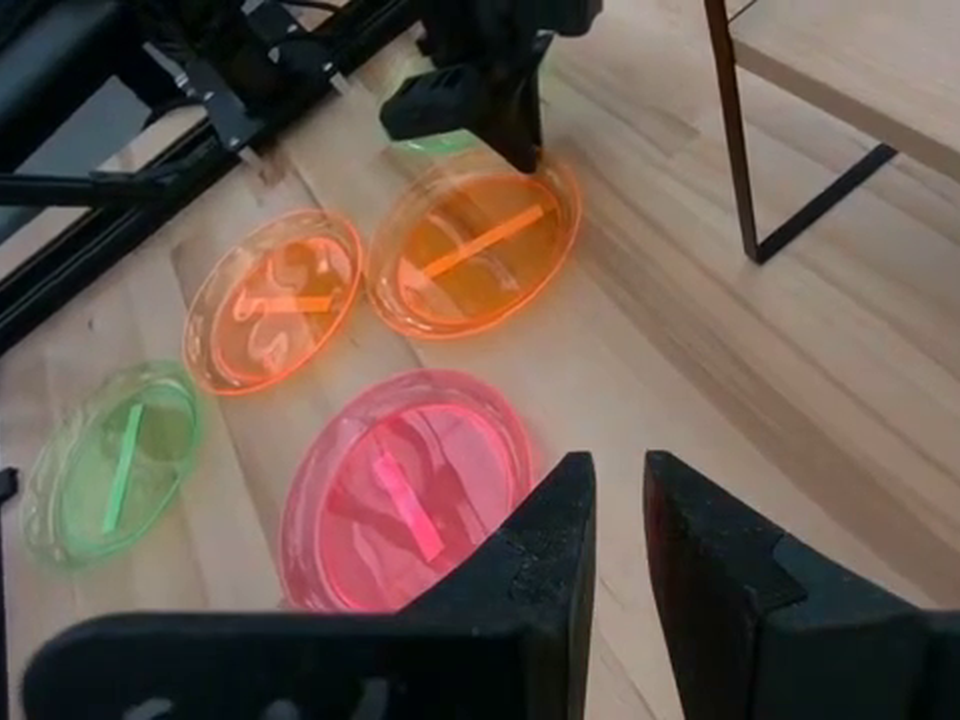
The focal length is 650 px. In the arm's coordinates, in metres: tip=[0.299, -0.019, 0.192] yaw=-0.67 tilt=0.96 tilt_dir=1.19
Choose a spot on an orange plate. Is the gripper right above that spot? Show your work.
Orange plate: at (273, 303)
Where the gripper would land: (767, 643)
Error right in the image ~ -0.322 m
Error up in the image ~ 0.250 m
Image right, in the arm's axes = (cos(yaw), sin(yaw)) = (cos(-0.67), sin(-0.67)) = (0.784, -0.621)
Image up, in the arm's axes = (-sin(yaw), cos(yaw)) = (0.621, 0.784)
Move = error right * image right + error up * image up = -0.322 * (0.784, -0.621) + 0.250 * (0.621, 0.784) = (-0.097, 0.396) m
New position = tip + move = (0.299, -0.019) + (-0.097, 0.396) = (0.202, 0.377) m
Length of the move = sqrt((-0.097)**2 + 0.396**2) = 0.408 m
Lined up (within 0.02 m)? 0.408 >= 0.02, so no
